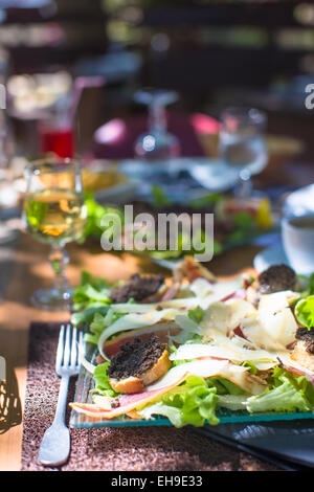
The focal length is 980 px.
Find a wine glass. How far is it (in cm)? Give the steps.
Pixel: (54, 220)
Opposite edges: (53, 158), (55, 310)
Span in the image = sqrt((55 - 53)^2 + (310 - 158)^2) = 152 px
True span ≈ 19.4 cm
Distance from the camera = focal length * true span / span in the image = 980 * 19.4 / 152 = 125.1 cm
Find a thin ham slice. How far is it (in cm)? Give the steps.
Pixel: (126, 401)
Opposite edges: (79, 412), (186, 376)
Span in the image = sqrt((186 - 79)^2 + (412 - 376)^2) = 113 px
True span ≈ 10.5 cm
Distance from the camera = focal length * true span / span in the image = 980 * 10.5 / 113 = 91.1 cm
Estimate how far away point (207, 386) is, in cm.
90.6
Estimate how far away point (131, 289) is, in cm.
112.6
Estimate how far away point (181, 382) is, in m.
0.913
